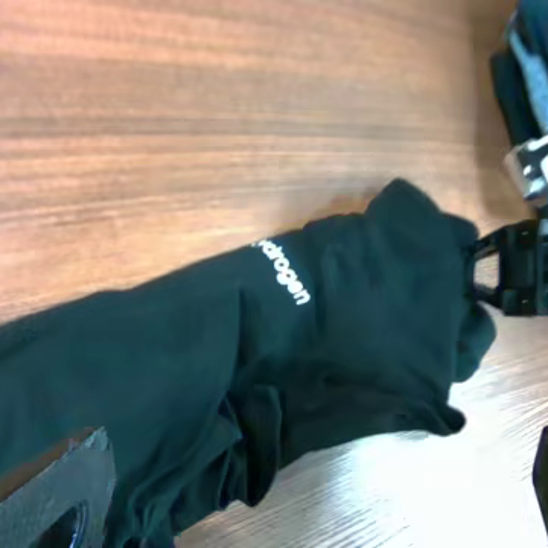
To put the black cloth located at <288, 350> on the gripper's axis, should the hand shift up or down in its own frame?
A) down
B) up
A

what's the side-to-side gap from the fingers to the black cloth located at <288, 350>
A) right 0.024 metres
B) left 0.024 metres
B

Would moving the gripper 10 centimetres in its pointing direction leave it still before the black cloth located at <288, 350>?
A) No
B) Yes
B

